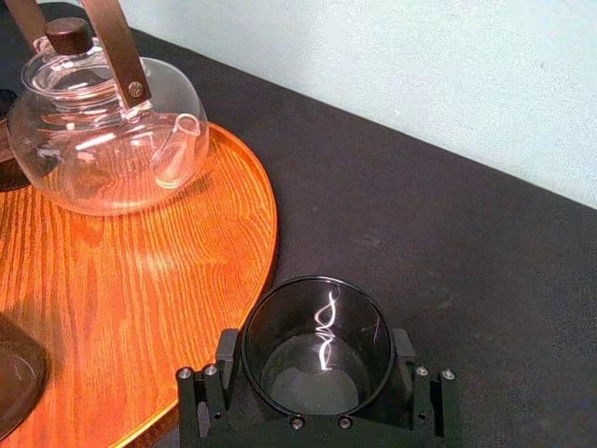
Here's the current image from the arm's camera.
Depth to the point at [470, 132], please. 311 millimeters
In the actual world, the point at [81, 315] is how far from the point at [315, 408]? 157 millimeters
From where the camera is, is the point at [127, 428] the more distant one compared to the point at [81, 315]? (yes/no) no
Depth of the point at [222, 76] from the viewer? 448 millimeters
